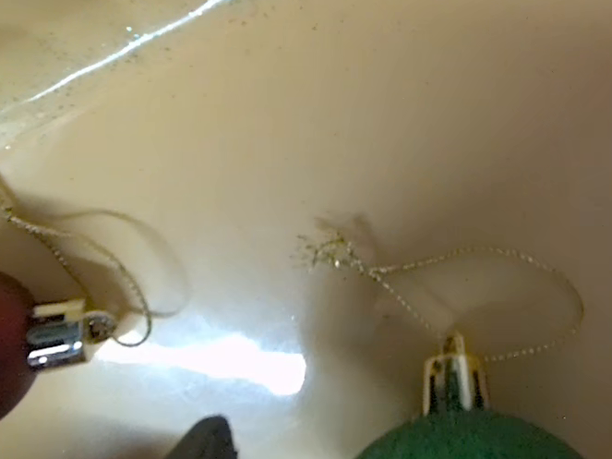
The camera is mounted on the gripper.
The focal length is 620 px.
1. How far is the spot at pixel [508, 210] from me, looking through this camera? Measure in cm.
approximately 11.3 cm
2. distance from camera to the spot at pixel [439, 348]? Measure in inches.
approximately 4.9 in
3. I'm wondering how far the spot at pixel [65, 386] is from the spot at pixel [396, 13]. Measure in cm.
approximately 9.6 cm
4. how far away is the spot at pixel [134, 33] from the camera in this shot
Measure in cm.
approximately 12.1 cm
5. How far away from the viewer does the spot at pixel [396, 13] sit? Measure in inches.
approximately 4.2 in
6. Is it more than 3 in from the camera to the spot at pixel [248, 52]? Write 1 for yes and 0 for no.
1
